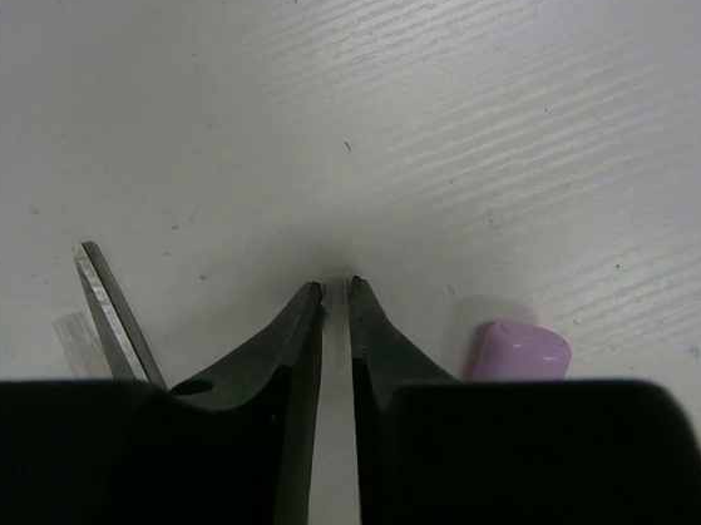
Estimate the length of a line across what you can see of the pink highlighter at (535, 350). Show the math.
Physical span: about 2.5 cm
Endpoints: (478, 350), (569, 350)
Apparent span = 569 - 478 = 91 px
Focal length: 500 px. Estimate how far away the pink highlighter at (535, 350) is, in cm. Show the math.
Distance = focal length * physical span / apparent span = 500 * 2.5 / 91 = 13.7 cm
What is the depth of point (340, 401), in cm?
15.8
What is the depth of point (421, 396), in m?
0.032
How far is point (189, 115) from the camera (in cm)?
14.4
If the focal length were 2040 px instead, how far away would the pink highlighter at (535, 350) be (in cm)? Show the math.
Distance = focal length * physical span / apparent span = 2040 * 2.5 / 91 = 56.0 cm
